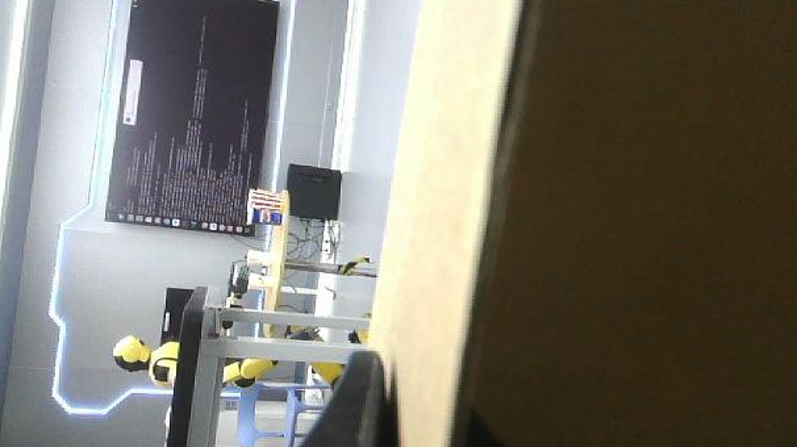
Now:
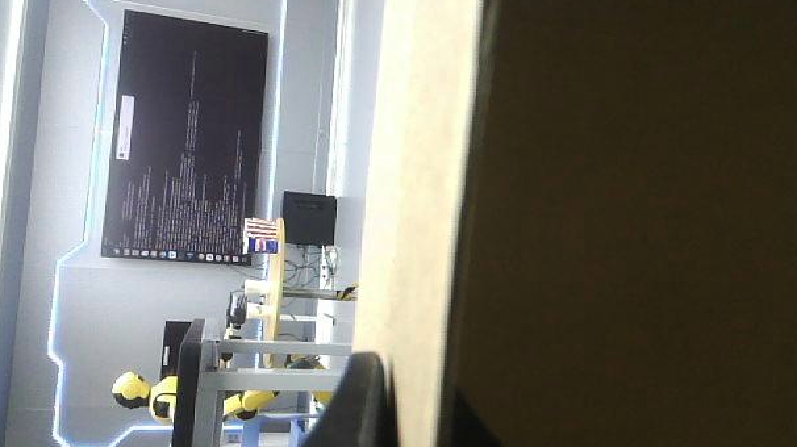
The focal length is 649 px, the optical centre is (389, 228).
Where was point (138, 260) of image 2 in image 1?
[142, 226]
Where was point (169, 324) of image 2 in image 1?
[170, 290]
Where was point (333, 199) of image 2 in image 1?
[338, 173]
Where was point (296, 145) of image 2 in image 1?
[303, 117]
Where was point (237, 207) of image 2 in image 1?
[242, 177]
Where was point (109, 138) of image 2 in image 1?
[116, 102]
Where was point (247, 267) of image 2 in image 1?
[250, 238]
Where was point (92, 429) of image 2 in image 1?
[92, 390]
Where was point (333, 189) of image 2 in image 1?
[338, 164]
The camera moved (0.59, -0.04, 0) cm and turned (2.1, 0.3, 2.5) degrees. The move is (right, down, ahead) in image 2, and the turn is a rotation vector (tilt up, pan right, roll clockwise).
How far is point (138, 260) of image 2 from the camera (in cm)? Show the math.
Same point in image 1: (142, 226)
Lens distortion: small
Without the rotation = (142, 226) rotated by (-2.1, -0.3, -2.5) degrees = (139, 261)
Parallax in x = 139 - 138 = 1 px, too small to triangulate
Depth by eye ~ 552.0 cm
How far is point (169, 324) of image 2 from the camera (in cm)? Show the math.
Same point in image 1: (170, 290)
Lens distortion: small
Without the rotation = (170, 290) rotated by (-2.1, -0.3, -2.5) degrees = (169, 324)
Parallax in x = 169 - 169 = 0 px, too small to triangulate
Depth by eye ~ 558.0 cm
